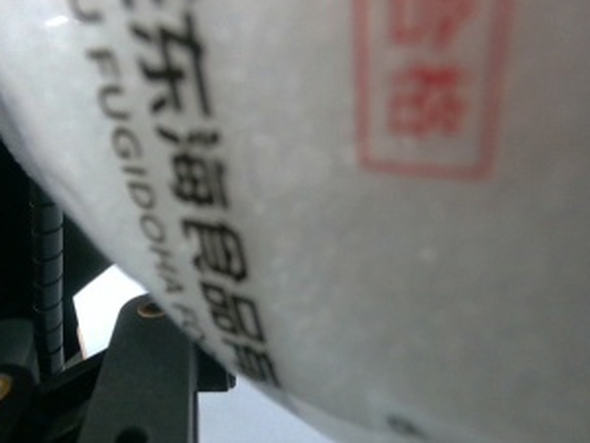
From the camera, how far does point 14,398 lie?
67 millimetres

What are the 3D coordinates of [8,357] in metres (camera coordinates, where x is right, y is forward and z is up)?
(-0.150, 0.212, -0.071)

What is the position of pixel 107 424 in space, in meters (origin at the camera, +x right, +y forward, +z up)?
(-0.029, 0.063, -0.031)

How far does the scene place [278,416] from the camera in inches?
8.33

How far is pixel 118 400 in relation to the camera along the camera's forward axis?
0.220 ft

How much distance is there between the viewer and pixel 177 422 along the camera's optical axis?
0.064 meters

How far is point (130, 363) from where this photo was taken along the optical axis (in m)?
0.075

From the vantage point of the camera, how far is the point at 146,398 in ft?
0.223

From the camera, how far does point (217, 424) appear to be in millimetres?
220

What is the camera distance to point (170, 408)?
0.067m
